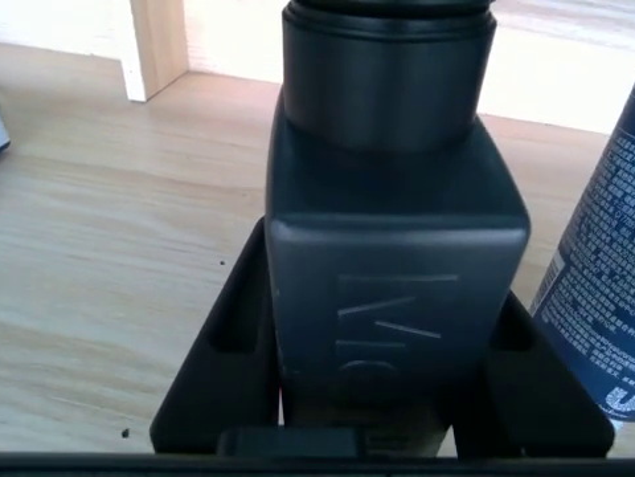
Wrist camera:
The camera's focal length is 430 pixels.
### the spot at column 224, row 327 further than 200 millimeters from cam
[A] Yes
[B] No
[B] No

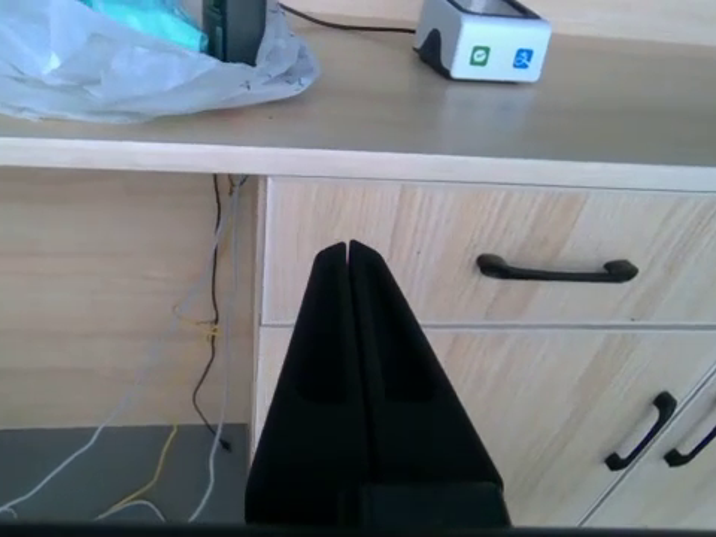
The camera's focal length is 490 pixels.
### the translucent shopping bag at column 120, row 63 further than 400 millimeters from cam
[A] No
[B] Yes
[A] No

